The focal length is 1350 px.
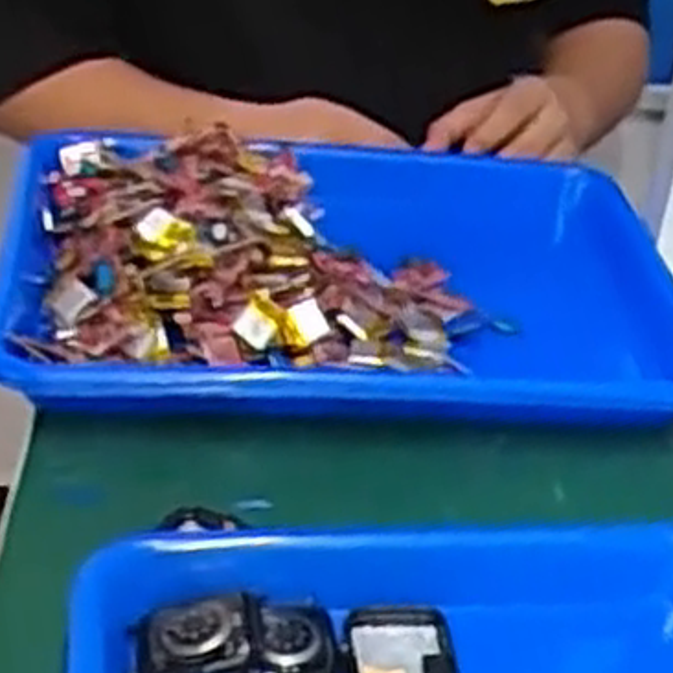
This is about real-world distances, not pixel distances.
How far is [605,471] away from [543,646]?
114 mm

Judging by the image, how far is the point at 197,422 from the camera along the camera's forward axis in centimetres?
59.7

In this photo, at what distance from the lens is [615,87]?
41.47 inches

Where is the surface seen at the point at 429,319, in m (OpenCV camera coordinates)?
(0.045, -0.008, 0.650)

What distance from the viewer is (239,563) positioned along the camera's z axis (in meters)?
0.49

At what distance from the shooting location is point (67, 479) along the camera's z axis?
21.67 inches

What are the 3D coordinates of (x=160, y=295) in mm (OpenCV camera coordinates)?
(-79, -18, 619)

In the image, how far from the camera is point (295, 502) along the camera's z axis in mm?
562

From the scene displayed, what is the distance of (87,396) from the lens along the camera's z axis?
56.4 cm

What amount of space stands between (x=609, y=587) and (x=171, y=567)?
161 millimetres

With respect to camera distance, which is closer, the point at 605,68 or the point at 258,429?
the point at 258,429

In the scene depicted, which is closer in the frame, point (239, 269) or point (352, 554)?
point (352, 554)

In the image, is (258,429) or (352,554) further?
(258,429)

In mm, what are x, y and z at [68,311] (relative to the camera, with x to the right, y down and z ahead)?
(-121, -11, 621)

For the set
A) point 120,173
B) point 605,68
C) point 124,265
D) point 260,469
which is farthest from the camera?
point 605,68

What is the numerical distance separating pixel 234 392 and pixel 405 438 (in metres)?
0.08

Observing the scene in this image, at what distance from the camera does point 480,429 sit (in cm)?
60.7

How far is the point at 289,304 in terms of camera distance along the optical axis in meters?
0.62

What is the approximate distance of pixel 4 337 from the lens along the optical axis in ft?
1.88

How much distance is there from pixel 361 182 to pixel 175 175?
0.424 ft

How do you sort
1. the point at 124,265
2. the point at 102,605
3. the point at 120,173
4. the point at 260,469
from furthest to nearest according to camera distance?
1. the point at 120,173
2. the point at 124,265
3. the point at 260,469
4. the point at 102,605

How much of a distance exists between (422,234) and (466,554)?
33.0cm

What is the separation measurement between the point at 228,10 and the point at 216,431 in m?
0.70
